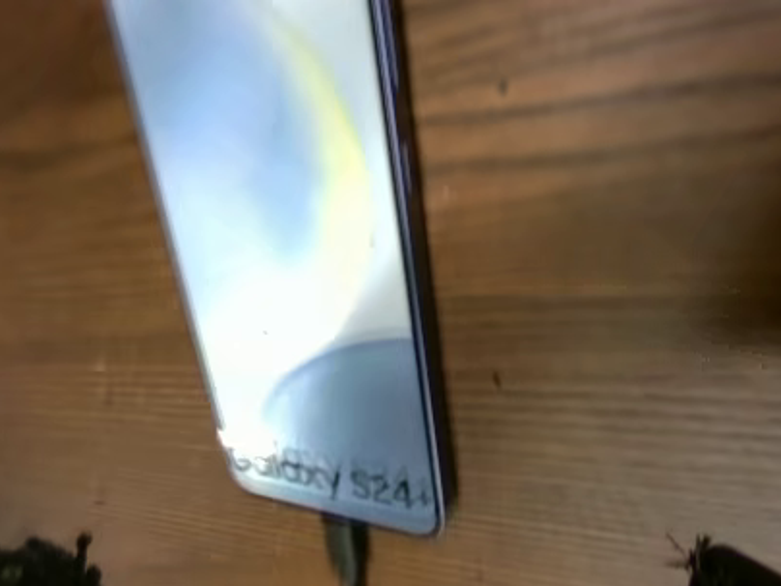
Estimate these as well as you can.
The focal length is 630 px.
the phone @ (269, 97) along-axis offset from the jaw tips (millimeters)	86
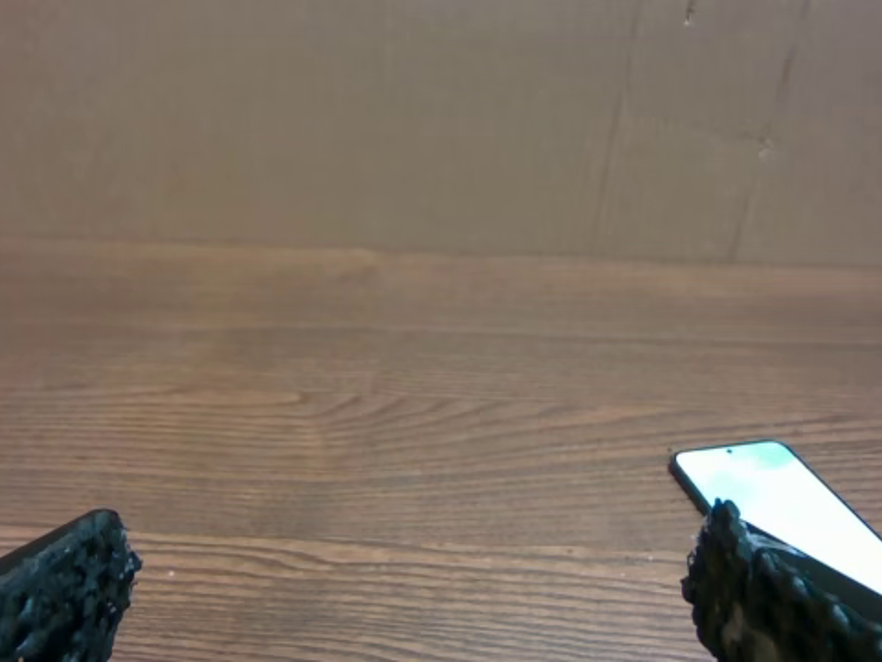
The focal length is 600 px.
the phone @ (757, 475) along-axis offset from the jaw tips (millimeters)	193
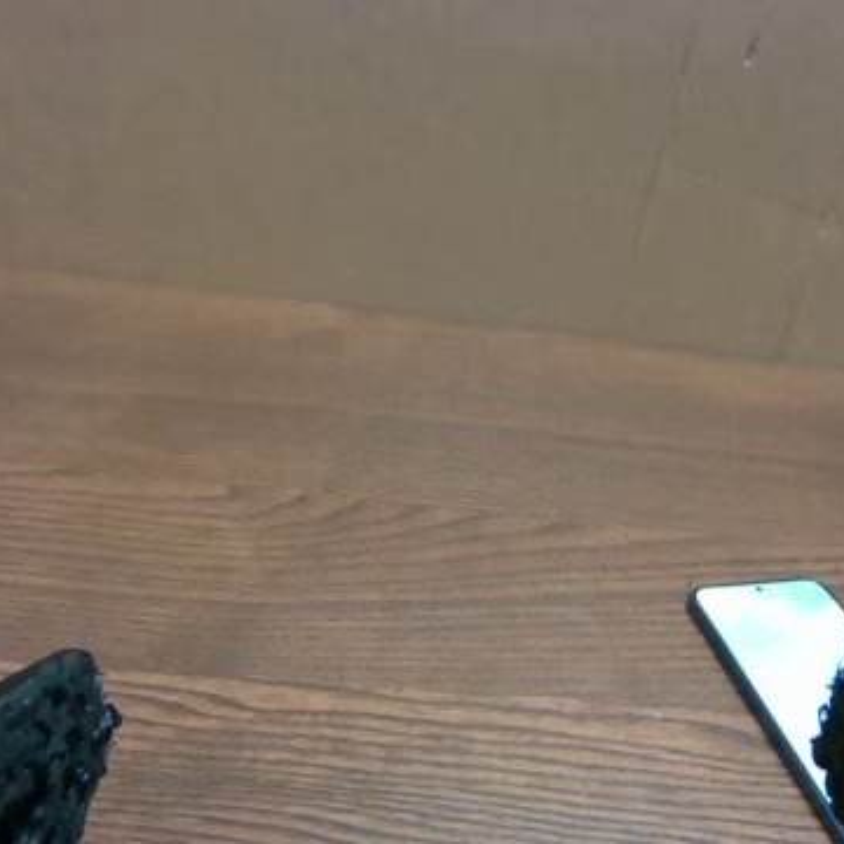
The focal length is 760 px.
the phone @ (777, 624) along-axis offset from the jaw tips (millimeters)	201
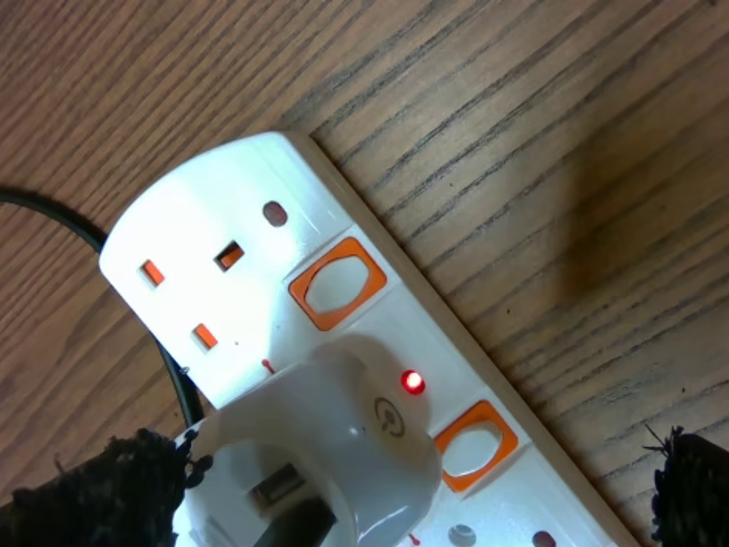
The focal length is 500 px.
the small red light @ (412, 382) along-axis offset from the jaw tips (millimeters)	32
